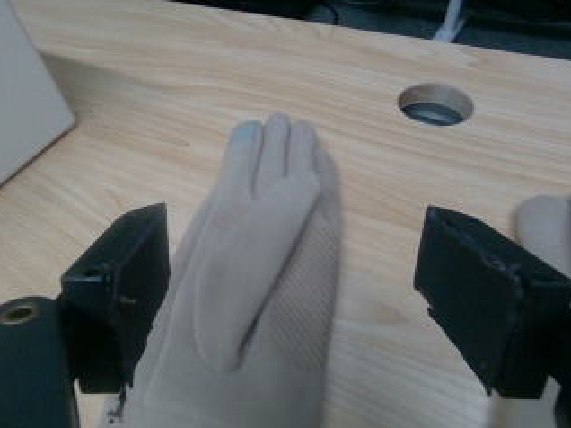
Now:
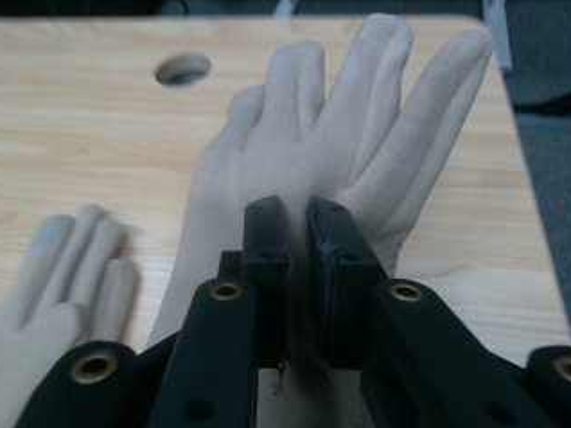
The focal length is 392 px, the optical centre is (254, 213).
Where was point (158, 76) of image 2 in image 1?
[400, 104]
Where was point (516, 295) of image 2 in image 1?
out of view
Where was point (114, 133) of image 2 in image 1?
[351, 167]
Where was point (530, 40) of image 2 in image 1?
out of view
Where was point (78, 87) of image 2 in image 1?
[302, 98]
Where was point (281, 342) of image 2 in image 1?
on the gripper
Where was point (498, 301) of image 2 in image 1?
out of view
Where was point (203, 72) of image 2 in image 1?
[461, 112]
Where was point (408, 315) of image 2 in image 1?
on the gripper
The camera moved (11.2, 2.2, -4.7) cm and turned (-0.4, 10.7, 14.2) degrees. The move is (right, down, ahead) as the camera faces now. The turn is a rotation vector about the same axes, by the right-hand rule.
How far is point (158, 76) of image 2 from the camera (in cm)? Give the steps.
Same point in image 1: (400, 104)
Lens distortion: small
Corrected for the turn = (400, 104) rotated by (0.4, -10.7, -14.2) degrees = (293, 83)
Shift in x = 293 - 158 = 135 px
Pixels from centre = 293 - 254 = 39 px
Depth = (focal length × move right - pixels from centre × move ahead) / shift = (392 × 11.2 - 39 × (-4.7)) / 135 = (4390.4 - (-183.3)) / 135 = 4573.7 / 135 = 33.9 cm
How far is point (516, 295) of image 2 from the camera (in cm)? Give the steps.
Same point in image 1: out of view, so can't triangulate
Estimated depth ≈ 18.9 cm
